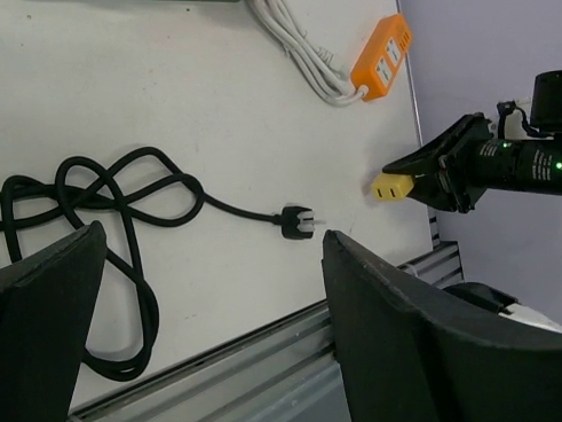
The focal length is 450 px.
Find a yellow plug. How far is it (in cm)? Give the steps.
Pixel: (388, 186)
Endpoints: (372, 186), (413, 186)
Apparent size = 413 - 372 = 41 px
True size ~ 5.0 cm
Distance = focal length * true size / apparent size = 450 * 5.0 / 41 = 54.9 cm
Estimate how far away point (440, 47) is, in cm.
77.4
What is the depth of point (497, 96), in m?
0.716
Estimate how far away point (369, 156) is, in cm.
62.2
